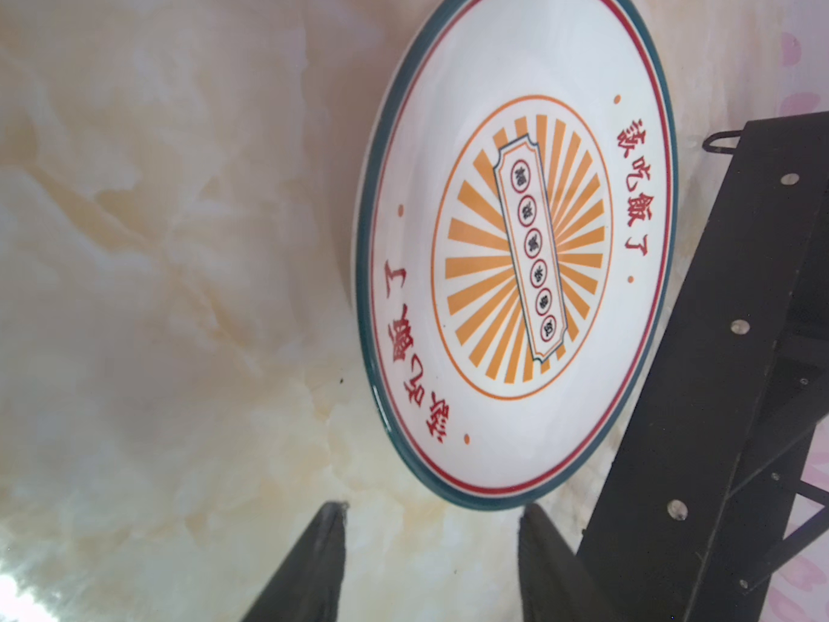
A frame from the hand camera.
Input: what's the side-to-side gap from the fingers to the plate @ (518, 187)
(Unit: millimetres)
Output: 36 right
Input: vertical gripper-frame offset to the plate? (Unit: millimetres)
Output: 49 up
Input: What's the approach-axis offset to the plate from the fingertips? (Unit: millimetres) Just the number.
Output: 107
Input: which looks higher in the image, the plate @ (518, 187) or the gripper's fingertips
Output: the plate @ (518, 187)
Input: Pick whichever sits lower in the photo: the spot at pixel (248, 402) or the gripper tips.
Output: the gripper tips
